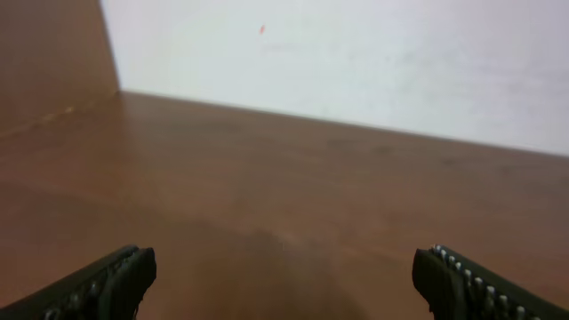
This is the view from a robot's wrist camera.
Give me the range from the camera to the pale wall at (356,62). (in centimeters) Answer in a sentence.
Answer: The distance from the camera to the pale wall at (356,62) is 53.9 cm.
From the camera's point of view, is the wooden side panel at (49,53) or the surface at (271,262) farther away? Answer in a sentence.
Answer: For the surface at (271,262) versus the wooden side panel at (49,53), the deeper object is the wooden side panel at (49,53).
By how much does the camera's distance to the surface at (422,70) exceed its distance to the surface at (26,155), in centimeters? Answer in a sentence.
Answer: How much farther the surface at (422,70) is than the surface at (26,155) from the camera: 9.3 cm.
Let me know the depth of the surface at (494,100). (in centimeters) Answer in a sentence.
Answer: Looking through the camera, the surface at (494,100) is about 52.3 cm away.
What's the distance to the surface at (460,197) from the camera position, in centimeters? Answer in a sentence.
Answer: The surface at (460,197) is at a depth of 41.4 cm.
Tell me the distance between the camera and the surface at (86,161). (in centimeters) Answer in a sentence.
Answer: Along the camera's viewing axis, the surface at (86,161) is 42.8 cm out.
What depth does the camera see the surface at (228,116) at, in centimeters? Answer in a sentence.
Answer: The surface at (228,116) appears at a camera distance of 60.2 cm.
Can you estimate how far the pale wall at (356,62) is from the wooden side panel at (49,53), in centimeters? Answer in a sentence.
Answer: Going straight from the wooden side panel at (49,53) to the pale wall at (356,62) covers 55.7 cm.
